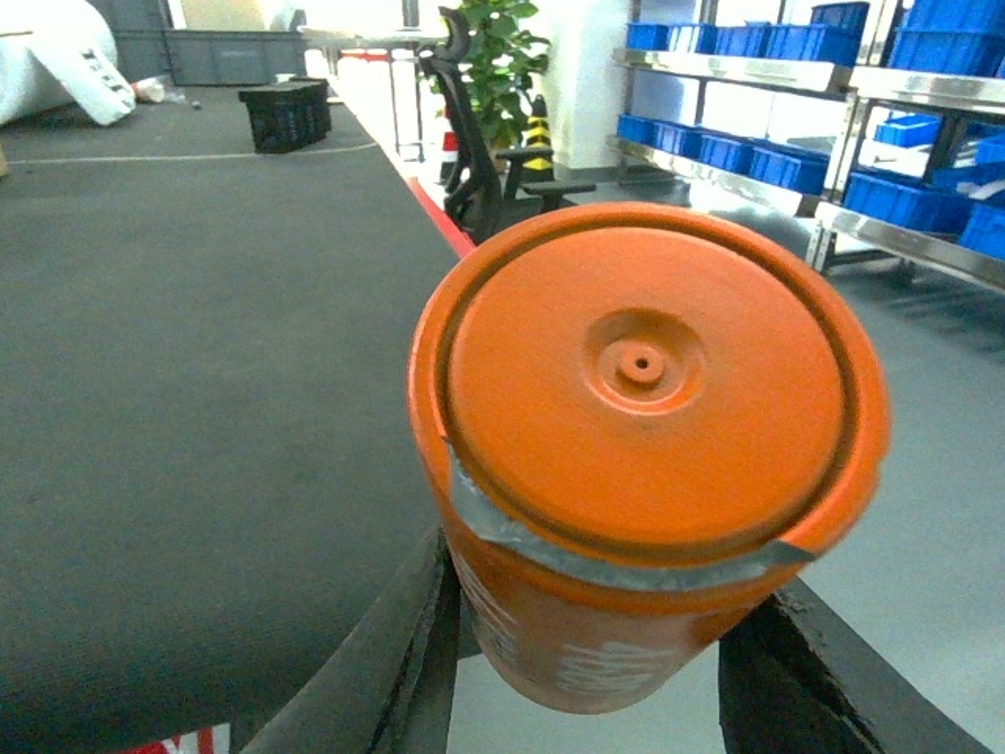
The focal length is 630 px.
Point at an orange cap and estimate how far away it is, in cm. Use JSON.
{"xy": [661, 393], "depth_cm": 6.4}
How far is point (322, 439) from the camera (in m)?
0.487
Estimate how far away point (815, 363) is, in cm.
6.4
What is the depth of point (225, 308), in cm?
70.4
